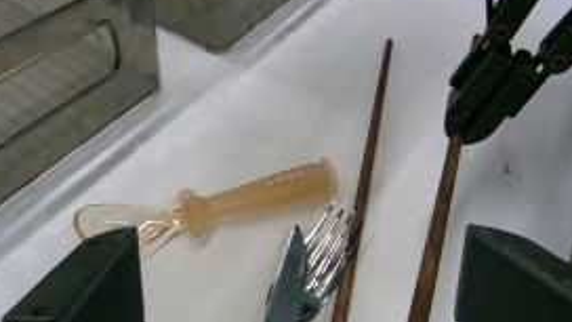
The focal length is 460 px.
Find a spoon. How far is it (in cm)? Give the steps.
Location: (303, 184)
Opposite edges: (80, 237), (334, 187)
Apparent size = sqrt((334 - 80)^2 + (237 - 187)^2) = 259 px
Actual size: about 12.8 cm
Depth = focal length * actual size / apparent size = 460 * 12.8 / 259 = 22.7 cm
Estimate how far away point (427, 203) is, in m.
0.250
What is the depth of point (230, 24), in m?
0.299
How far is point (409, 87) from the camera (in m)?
0.309
